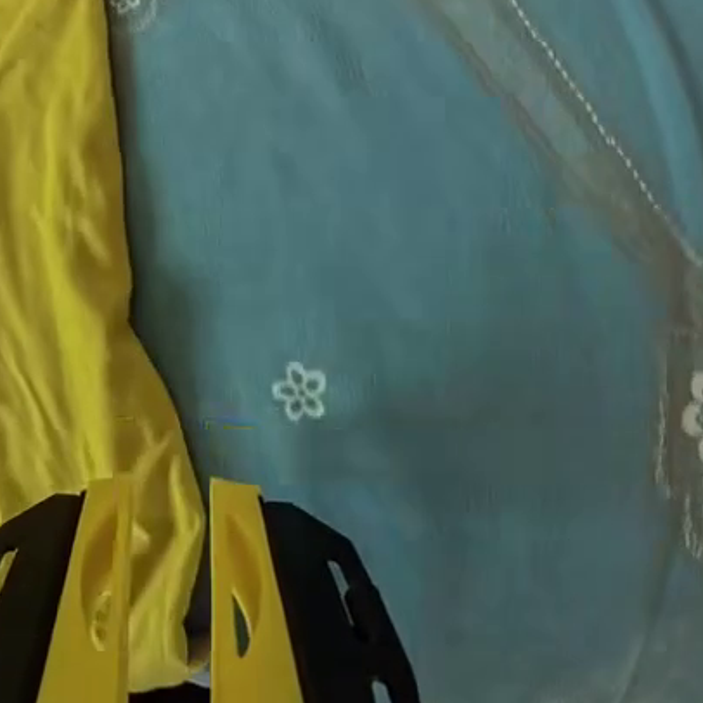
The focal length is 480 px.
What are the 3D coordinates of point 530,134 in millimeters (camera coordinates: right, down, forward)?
(67, -78, 169)

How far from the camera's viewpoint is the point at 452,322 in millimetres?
176

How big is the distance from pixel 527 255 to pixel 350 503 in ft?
0.361

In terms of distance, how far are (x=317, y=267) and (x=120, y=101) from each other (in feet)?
0.393

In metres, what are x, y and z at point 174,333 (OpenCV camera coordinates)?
(-0.072, -0.010, 0.195)

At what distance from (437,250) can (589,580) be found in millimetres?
133

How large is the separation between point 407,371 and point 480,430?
0.033 metres

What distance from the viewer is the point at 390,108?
0.586 feet

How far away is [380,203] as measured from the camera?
17.9cm

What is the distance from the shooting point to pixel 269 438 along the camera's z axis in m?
0.188

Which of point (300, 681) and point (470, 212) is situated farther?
point (470, 212)

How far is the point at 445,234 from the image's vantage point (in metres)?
0.176

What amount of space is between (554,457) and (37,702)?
0.567 ft

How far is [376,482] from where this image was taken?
0.181 m

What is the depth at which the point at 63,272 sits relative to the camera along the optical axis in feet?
0.611

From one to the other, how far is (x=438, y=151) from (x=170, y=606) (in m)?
0.216

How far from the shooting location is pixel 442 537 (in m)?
0.176

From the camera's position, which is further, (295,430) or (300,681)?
(295,430)

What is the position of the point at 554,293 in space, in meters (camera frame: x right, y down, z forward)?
(0.071, -0.022, 0.170)

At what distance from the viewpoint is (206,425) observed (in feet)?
0.633
